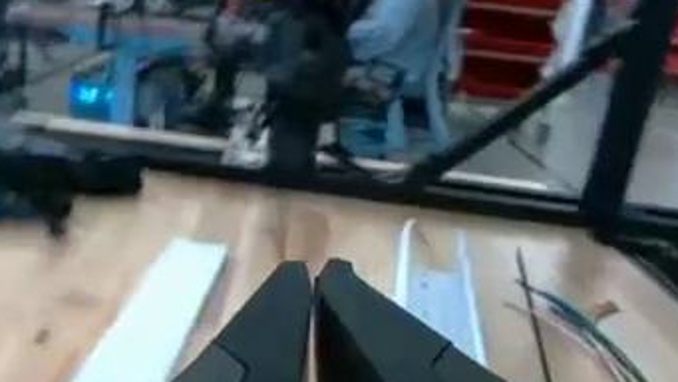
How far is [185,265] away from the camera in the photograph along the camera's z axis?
1.651ft

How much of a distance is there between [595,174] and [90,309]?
0.544 meters

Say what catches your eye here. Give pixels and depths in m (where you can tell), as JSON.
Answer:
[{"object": "flat white strip", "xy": [146, 323], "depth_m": 0.416}, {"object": "thin cables", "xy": [587, 337]}, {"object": "white slotted channel", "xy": [440, 285], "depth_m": 0.534}]

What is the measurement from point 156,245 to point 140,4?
7.301ft

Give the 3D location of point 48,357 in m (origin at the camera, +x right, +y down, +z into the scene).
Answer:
(-0.176, 0.101, 0.372)

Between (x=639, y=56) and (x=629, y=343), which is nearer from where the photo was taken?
(x=629, y=343)

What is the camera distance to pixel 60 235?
524mm

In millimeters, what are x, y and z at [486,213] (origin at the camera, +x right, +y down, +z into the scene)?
(153, 24, 715)

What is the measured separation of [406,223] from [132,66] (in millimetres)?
1829

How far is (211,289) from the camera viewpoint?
1.562ft

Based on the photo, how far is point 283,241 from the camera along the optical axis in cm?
57.8

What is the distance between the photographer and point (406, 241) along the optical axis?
610 millimetres

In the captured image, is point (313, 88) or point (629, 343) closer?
point (629, 343)

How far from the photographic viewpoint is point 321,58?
576 millimetres

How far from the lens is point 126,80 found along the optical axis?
224.2cm

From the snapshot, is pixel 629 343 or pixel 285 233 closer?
pixel 629 343

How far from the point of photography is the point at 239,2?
0.570 meters

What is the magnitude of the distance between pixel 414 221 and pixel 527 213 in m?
0.134
